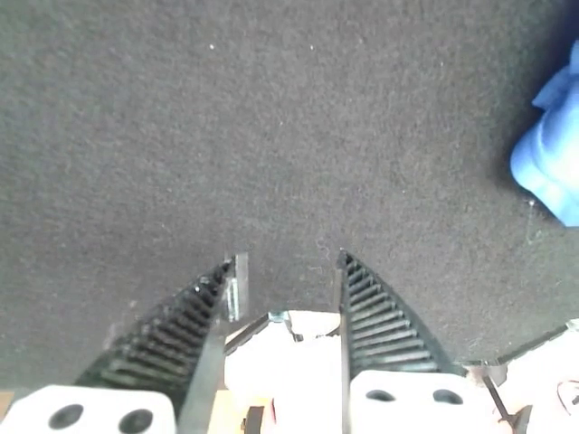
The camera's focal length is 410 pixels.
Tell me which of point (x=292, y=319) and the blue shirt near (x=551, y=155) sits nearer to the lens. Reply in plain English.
Weighing point (x=292, y=319) against the blue shirt near (x=551, y=155) for camera distance, the nearer is the blue shirt near (x=551, y=155).
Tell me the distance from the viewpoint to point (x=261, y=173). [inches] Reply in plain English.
Seen from the camera, point (x=261, y=173) lies at a depth of 7.7in.
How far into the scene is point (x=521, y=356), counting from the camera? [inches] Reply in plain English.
Point (x=521, y=356) lies at roughly 13.0in from the camera.
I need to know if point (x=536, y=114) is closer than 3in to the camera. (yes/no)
no
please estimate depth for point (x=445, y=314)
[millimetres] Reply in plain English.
The distance from the camera to point (x=445, y=314) is 289mm.
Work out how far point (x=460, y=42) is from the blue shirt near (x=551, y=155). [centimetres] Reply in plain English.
Measured in 3D, the distance from point (x=460, y=42) to the blue shirt near (x=551, y=155) is 6.0cm.
